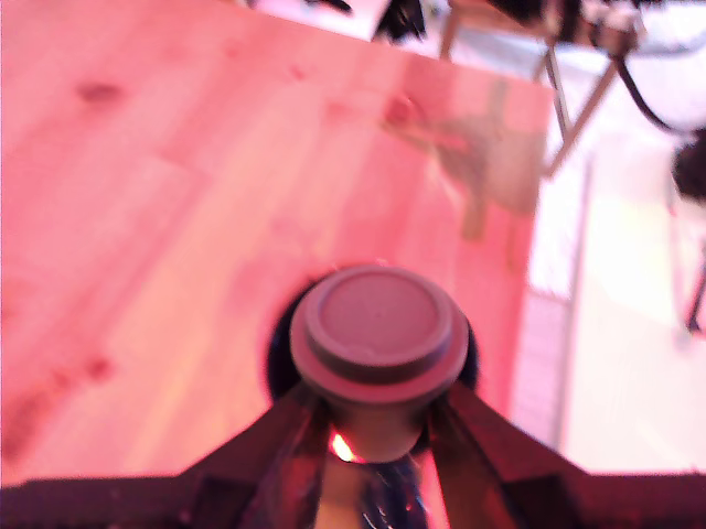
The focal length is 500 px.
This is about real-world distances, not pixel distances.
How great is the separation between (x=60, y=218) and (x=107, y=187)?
0.035 metres

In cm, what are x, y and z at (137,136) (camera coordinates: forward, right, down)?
(36.3, -15.4, -9.3)

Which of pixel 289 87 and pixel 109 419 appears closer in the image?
pixel 109 419

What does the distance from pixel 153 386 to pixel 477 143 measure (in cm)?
28.5

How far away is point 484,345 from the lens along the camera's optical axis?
0.297m

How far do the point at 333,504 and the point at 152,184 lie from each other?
9.16 inches

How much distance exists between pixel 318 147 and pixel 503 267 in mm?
159

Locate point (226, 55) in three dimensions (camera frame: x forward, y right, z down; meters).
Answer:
(0.418, -0.104, -0.174)

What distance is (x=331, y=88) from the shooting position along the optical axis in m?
0.410

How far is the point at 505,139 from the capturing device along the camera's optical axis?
0.396m

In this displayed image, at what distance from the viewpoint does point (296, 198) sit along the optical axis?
34.4 cm

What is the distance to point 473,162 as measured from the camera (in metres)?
0.379

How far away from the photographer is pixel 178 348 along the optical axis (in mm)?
280

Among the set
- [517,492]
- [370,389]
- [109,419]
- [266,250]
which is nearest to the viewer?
[517,492]

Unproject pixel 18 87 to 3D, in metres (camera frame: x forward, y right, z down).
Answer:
(0.378, -0.250, -0.134)

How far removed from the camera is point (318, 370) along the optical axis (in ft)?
0.302

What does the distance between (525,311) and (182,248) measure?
0.218m

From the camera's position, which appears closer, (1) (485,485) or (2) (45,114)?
(1) (485,485)

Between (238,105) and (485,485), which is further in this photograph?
(238,105)

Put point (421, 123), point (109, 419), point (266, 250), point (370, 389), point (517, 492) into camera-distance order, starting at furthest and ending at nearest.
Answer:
point (421, 123)
point (266, 250)
point (109, 419)
point (370, 389)
point (517, 492)

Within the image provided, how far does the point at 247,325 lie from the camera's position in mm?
291

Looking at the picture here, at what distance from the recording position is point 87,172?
0.341 metres

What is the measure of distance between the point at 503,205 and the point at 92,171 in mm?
285
